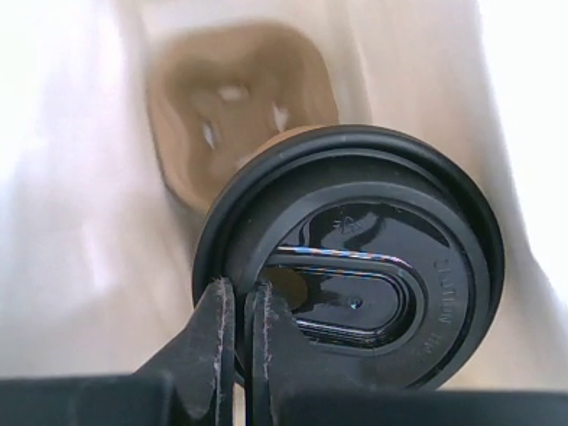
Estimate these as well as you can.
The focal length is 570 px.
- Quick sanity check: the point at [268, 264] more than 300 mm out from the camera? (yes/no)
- No.
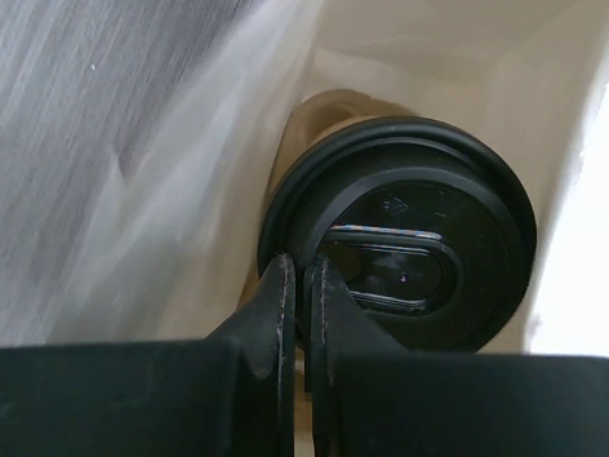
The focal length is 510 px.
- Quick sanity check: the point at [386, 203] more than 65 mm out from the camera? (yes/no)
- Yes.
